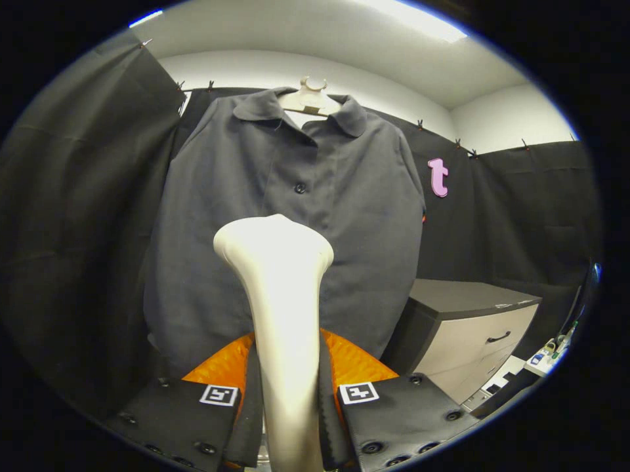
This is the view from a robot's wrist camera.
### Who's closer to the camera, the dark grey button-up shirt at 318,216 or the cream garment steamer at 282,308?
The cream garment steamer.

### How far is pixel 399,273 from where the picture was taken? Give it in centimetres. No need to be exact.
33 centimeters.

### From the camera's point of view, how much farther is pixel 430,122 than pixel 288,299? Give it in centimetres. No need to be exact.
173 centimeters.

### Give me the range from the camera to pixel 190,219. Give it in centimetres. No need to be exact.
26 centimeters.

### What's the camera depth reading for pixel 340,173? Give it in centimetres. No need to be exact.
34 centimeters.

